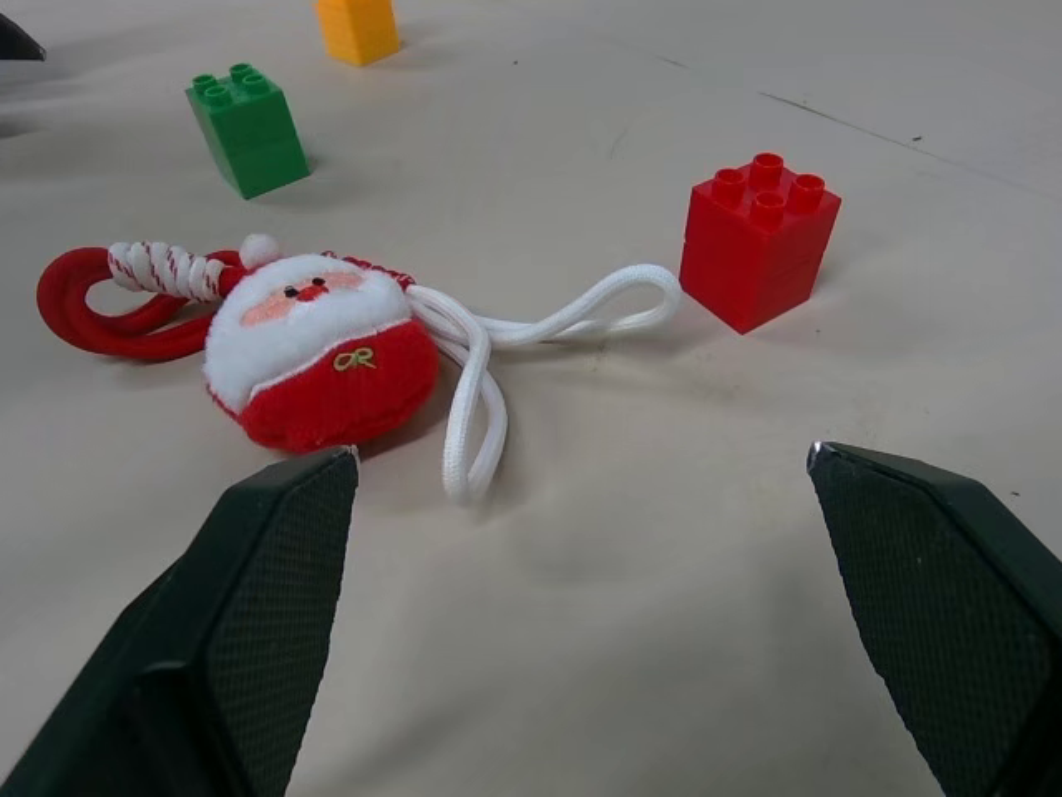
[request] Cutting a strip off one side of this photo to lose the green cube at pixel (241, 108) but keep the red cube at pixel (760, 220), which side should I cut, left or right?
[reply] left
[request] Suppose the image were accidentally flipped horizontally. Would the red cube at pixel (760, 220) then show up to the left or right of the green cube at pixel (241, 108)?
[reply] left
